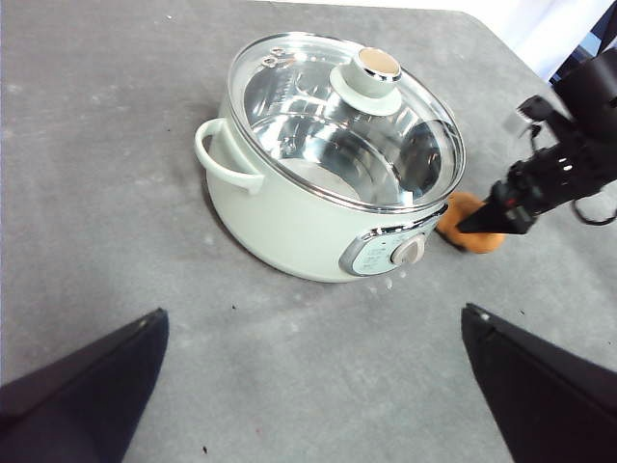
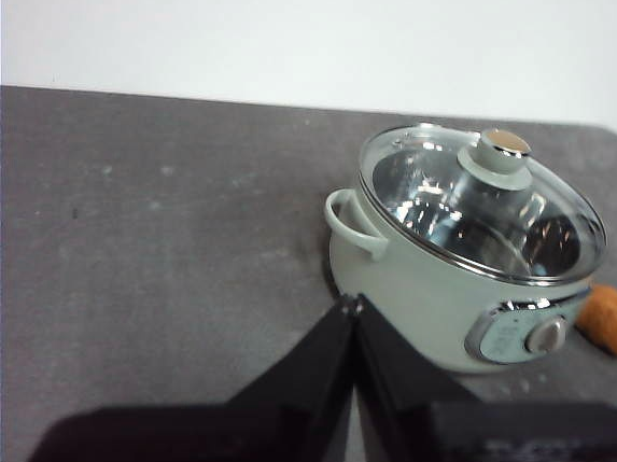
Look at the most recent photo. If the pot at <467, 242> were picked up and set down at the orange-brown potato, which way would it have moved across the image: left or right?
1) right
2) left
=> 1
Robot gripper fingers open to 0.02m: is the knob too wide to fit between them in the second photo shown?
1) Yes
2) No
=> 1
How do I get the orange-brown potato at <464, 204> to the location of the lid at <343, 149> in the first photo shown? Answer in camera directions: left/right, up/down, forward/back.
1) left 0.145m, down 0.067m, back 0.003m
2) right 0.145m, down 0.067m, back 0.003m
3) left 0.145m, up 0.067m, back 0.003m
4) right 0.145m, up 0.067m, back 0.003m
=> 3
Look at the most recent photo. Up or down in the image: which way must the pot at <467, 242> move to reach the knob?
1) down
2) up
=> 1
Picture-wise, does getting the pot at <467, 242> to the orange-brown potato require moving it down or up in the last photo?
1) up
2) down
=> 2
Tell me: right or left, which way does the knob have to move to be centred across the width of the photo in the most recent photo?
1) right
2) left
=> 2
